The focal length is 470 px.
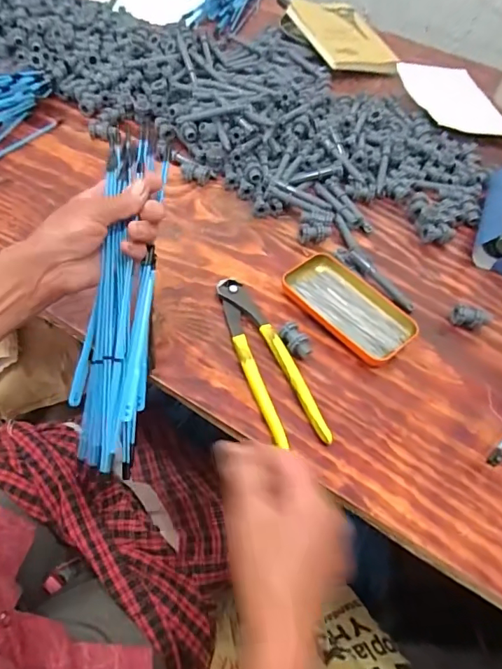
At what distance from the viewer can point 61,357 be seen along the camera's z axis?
849mm

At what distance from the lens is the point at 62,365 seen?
2.782 ft

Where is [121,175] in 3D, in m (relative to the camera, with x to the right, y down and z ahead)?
(-0.124, -0.149, 0.443)

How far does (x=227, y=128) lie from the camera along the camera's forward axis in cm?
70.9

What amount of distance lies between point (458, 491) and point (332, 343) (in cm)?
18.4

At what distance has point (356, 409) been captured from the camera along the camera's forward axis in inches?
18.95

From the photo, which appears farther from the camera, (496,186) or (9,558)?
(496,186)

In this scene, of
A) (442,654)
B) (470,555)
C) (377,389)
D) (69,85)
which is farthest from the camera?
(442,654)

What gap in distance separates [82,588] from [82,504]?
102 mm

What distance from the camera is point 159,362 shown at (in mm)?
475

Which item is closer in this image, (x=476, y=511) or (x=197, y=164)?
(x=476, y=511)

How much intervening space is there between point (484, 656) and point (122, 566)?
737 mm

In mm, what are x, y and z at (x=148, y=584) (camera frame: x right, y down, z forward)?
(-119, 288, 523)

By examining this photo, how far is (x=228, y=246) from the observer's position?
59.8 centimetres

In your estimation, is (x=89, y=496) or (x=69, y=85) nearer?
(x=89, y=496)

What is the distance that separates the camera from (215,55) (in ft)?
2.911

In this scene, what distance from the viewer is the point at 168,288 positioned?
1.761ft

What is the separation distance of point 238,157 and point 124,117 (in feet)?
0.637

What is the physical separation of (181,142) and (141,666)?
2.197 ft

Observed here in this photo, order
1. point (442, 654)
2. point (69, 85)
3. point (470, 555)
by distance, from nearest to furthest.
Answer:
point (470, 555) → point (69, 85) → point (442, 654)

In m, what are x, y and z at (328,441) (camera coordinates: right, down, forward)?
(0.069, 0.101, 0.448)

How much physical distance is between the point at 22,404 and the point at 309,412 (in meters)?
0.635

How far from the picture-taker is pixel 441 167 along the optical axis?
0.735m
